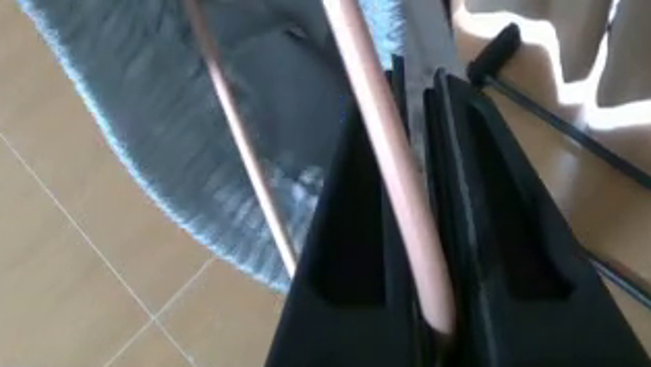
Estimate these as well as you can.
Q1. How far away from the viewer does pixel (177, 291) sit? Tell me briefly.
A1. Close to 47.8 in.

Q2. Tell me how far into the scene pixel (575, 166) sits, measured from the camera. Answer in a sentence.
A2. It's about 43.9 in away.

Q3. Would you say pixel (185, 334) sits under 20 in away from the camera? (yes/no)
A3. no

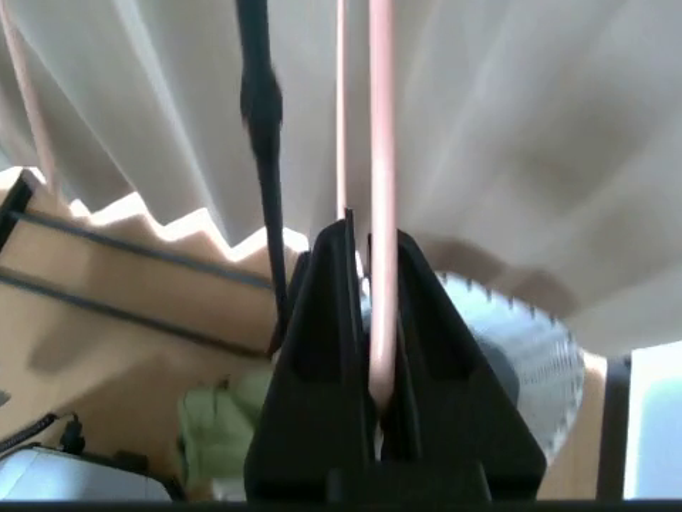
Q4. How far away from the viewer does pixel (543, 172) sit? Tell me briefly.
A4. Close to 23.6 in.

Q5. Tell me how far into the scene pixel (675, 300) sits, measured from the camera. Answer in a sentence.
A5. It's about 32.2 in away.

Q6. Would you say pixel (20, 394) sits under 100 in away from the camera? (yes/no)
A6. yes

